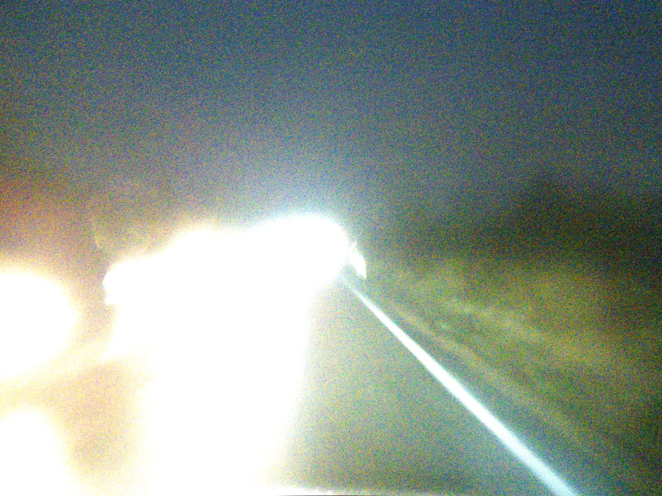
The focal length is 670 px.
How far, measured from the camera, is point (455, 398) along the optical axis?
6957 mm

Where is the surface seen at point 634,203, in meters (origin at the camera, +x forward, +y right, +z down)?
(11.92, 5.42, -0.76)

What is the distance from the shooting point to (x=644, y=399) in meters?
7.80

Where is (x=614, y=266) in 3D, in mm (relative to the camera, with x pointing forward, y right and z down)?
(12906, 5474, 340)

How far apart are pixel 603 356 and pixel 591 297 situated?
3513 millimetres

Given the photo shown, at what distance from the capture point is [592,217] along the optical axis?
13.1 metres

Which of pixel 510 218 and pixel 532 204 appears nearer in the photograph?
pixel 532 204

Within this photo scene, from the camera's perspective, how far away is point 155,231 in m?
38.1

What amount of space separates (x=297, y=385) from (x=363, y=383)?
2.65 ft

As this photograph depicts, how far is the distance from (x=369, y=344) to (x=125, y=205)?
25.0 m

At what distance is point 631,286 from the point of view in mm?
11484

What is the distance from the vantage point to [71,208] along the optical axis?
84.7ft

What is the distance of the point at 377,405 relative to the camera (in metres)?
6.55

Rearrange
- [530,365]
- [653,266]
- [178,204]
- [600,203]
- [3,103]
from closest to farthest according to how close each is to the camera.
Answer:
1. [530,365]
2. [653,266]
3. [600,203]
4. [3,103]
5. [178,204]

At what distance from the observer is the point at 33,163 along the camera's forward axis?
23.1 meters

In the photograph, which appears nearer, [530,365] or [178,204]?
[530,365]

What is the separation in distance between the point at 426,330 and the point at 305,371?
16.7 feet

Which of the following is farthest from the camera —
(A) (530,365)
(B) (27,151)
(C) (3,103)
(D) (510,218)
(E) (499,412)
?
(B) (27,151)

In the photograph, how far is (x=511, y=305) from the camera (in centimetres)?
1676

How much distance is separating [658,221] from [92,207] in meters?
20.7

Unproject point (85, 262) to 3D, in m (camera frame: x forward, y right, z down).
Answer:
(9.75, -3.58, 0.21)

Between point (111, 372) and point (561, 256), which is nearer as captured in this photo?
point (111, 372)

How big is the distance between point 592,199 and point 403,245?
2698cm
